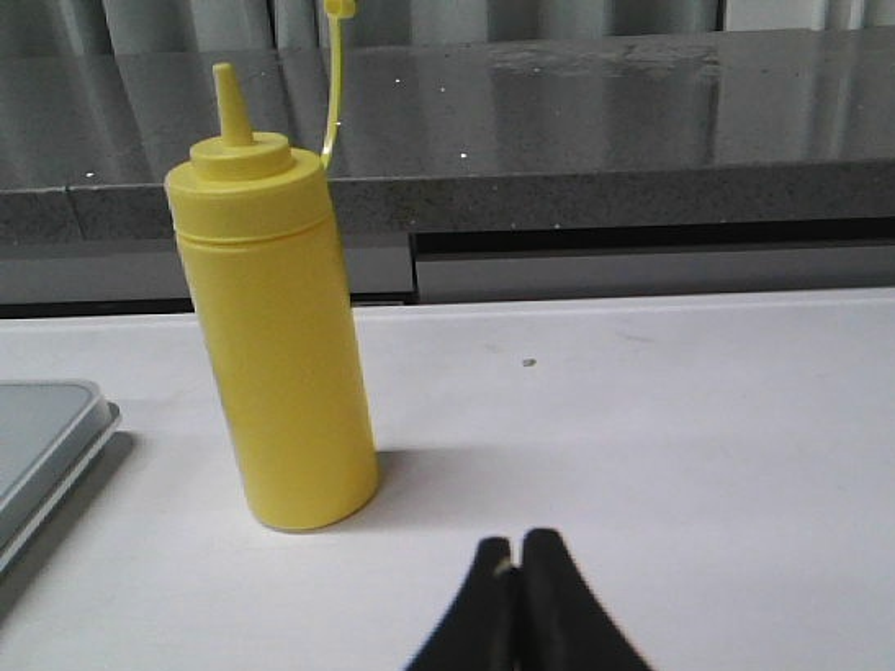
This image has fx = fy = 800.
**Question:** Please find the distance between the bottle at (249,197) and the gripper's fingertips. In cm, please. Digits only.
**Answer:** 23.0

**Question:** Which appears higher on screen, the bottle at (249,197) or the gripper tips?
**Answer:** the bottle at (249,197)

